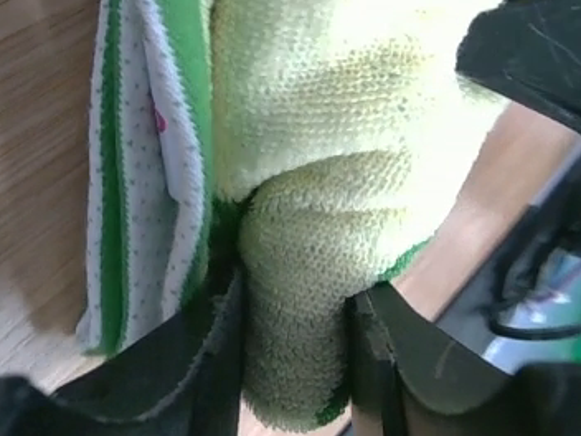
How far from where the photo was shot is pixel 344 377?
0.130 m

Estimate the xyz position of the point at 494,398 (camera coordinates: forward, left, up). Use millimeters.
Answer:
(42, -13, -12)

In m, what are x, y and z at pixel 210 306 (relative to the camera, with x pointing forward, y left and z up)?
(0.109, 0.013, -0.014)

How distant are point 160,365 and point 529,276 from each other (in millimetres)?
360

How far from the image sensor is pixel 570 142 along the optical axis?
1.223 feet

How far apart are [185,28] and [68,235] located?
5.1 centimetres

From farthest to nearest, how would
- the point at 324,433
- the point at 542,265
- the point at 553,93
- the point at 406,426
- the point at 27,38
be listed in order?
the point at 542,265 → the point at 324,433 → the point at 553,93 → the point at 27,38 → the point at 406,426

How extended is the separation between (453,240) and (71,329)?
198 mm

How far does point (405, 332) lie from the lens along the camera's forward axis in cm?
9.5

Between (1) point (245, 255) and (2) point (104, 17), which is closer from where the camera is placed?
(2) point (104, 17)

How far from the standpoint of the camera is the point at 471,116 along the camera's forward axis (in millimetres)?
127

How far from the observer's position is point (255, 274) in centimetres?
12.4

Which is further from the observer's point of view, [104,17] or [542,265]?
[542,265]

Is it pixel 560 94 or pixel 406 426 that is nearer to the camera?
pixel 406 426

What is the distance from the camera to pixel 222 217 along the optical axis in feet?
0.416

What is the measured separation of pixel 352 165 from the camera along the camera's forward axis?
114 millimetres

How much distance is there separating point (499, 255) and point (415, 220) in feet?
0.849

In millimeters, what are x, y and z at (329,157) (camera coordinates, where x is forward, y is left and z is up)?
(115, -7, 11)

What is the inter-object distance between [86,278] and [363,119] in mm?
64

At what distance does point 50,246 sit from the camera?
0.126 m

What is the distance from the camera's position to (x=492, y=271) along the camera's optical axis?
36.5 cm

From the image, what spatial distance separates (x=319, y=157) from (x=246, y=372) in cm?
4.6

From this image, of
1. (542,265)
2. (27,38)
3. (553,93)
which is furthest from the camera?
(542,265)
